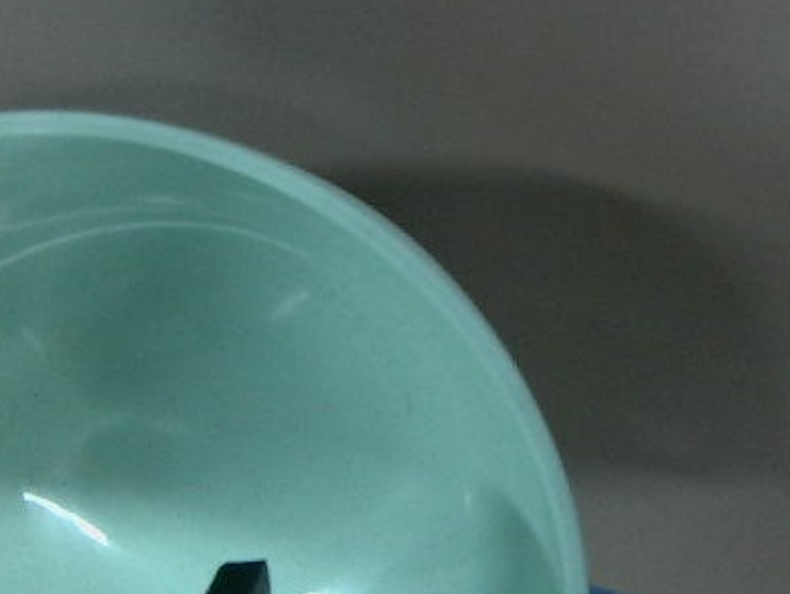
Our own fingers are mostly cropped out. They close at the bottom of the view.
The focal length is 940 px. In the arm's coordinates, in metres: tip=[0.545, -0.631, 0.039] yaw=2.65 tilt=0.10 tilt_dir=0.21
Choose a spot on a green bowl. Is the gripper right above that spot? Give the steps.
Green bowl: at (132, 357)
Going straight down, the gripper lands at: (551, 476)
Gap right in the image ≈ -0.085 m
Gap up in the image ≈ 0.029 m
Image right, in the arm's axes = (cos(yaw), sin(yaw)) = (cos(2.65), sin(2.65)) = (-0.882, 0.472)
Image up, in the arm's axes = (-sin(yaw), cos(yaw)) = (-0.472, -0.882)
Move = gap right * image right + gap up * image up = -0.085 * (-0.882, 0.472) + 0.029 * (-0.472, -0.882) = (0.061, -0.066) m
Target = tip + move = (0.545, -0.631) + (0.061, -0.066) = (0.606, -0.697) m
Length of the move = sqrt(0.061^2 + (-0.066)^2) = 0.090 m
Lined up (within 0.02 m)? 0.090 >= 0.02, so no
